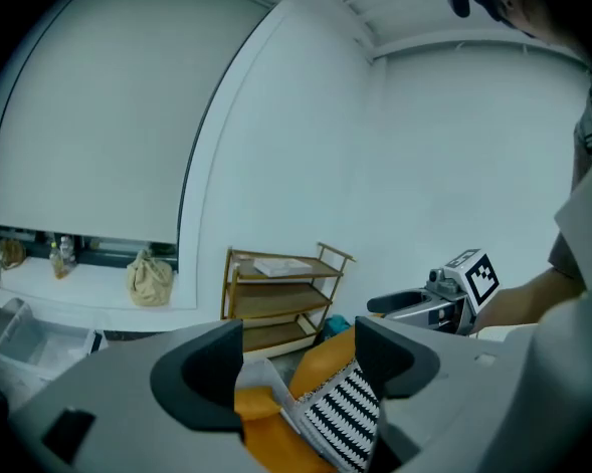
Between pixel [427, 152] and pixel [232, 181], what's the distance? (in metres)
approximately 1.209 m

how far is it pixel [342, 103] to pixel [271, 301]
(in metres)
approximately 1.522 m

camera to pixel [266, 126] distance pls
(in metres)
approximately 0.747 m

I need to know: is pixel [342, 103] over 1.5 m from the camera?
no

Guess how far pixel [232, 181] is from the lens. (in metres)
approximately 0.754 m

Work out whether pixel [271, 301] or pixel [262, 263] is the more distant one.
pixel [271, 301]

